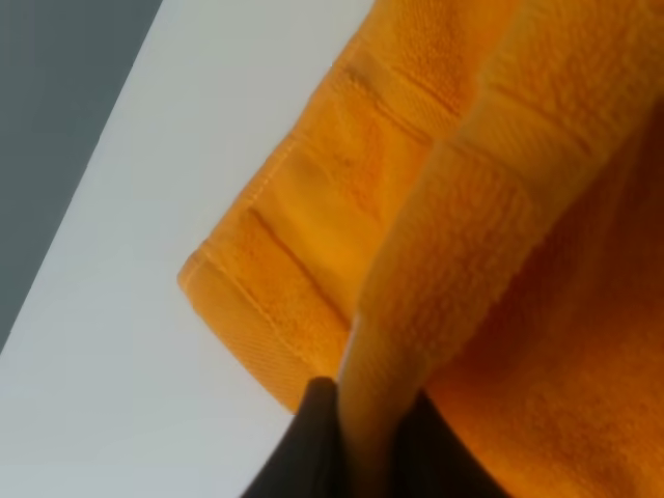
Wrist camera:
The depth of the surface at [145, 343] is 21.7 cm.
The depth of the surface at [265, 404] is 19.3 cm.
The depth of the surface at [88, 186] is 24.0 cm.
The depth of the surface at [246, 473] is 19.3 cm.
